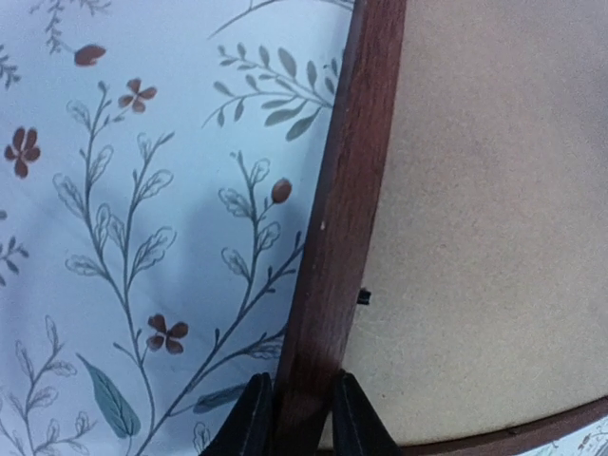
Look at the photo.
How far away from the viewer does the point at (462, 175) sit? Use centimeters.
Around 11 centimeters.
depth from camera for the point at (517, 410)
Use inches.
5 inches from the camera.
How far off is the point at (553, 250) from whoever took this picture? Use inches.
About 5 inches from the camera.
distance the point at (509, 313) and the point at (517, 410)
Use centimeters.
It comes to 6 centimeters.
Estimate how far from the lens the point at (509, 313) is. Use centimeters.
12 centimeters.
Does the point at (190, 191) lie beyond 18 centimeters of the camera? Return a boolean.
False
